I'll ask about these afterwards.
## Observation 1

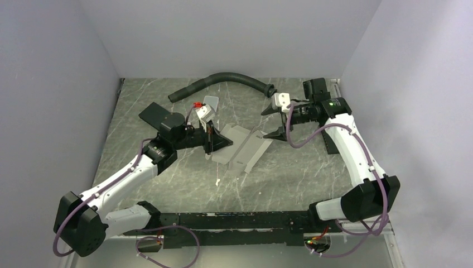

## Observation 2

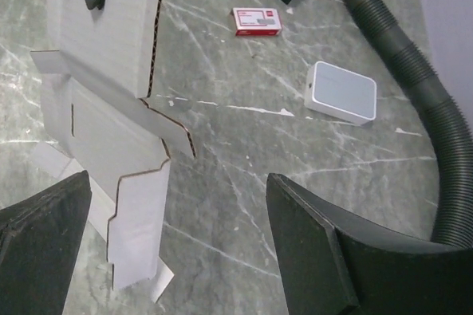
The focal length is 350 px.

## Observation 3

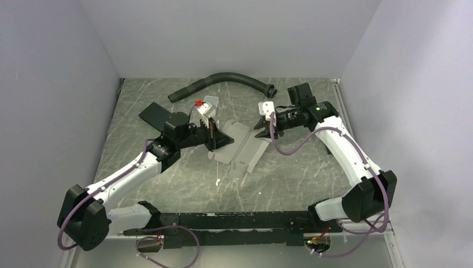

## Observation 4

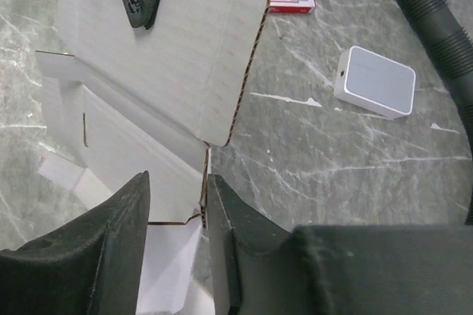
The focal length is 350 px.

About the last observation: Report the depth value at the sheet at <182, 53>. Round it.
Close to 16cm.
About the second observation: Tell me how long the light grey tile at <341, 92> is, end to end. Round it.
I'd put the light grey tile at <341, 92> at 11cm.
